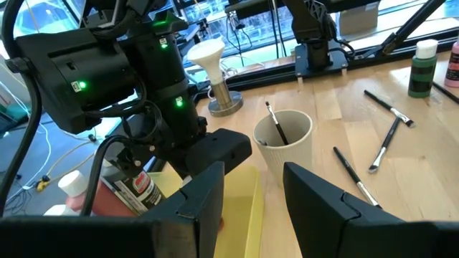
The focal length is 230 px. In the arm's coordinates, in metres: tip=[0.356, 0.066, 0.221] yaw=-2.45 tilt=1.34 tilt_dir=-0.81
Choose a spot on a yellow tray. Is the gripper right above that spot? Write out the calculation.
Yellow tray: pixel (239, 235)
Spot straight below the gripper: below the picture
Gap right in the picture ≈ -0.069 m
Gap up in the picture ≈ 0.114 m
Picture right, in the arm's axes = (cos(yaw), sin(yaw)) = (cos(-2.45), sin(-2.45)) = (-0.770, -0.638)
Picture up, in the arm's axes = (-sin(yaw), cos(yaw)) = (0.638, -0.770)
Move = gap right × picture right + gap up × picture up = -0.069 × (-0.770, -0.638) + 0.114 × (0.638, -0.770) = (0.126, -0.044) m
Goal = tip + move = (0.356, 0.066) + (0.126, -0.044) = (0.482, 0.022) m
Distance to move = √(0.126² + (-0.044)²) = 0.133 m
Lined up (within 0.02 m)? 0.133 ≥ 0.02, so no
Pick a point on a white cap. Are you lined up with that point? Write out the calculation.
White cap: pixel (72, 183)
Spot straight below the gripper: below the picture
Gap right in the picture ≈ -0.239 m
Gap up in the picture ≈ 0.120 m
Picture right, in the arm's axes = (cos(yaw), sin(yaw)) = (cos(-2.45), sin(-2.45)) = (-0.770, -0.638)
Picture up, in the arm's axes = (-sin(yaw), cos(yaw)) = (0.638, -0.770)
Move = gap right × picture right + gap up × picture up = -0.239 × (-0.770, -0.638) + 0.120 × (0.638, -0.770) = (0.261, 0.060) m
Goal = tip + move = (0.356, 0.066) + (0.261, 0.060) = (0.617, 0.126) m
Distance to move = √(0.261² + 0.060²) = 0.268 m
Lined up (within 0.02 m)? 0.268 ≥ 0.02, so no
